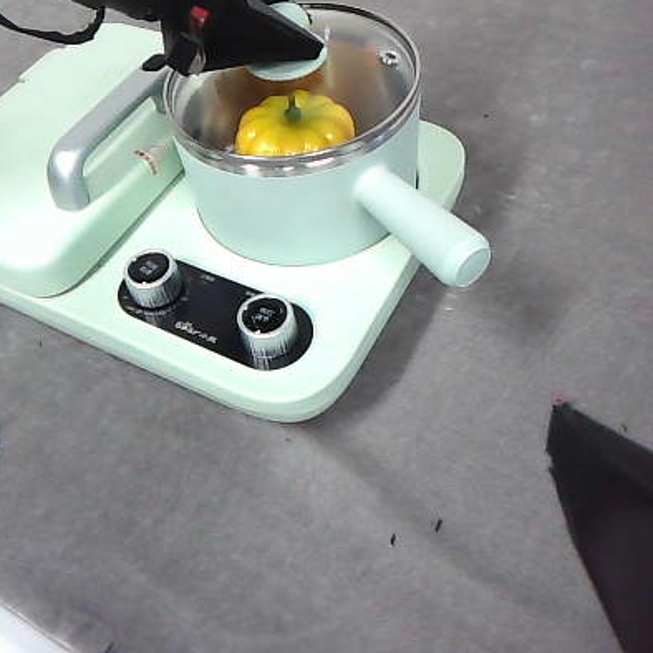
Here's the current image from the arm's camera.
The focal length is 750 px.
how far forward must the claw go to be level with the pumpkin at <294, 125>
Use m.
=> Roughly 0.384m ahead of the tips.
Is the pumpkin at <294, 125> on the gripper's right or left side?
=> It's right for the pumpkin at <294, 125>.
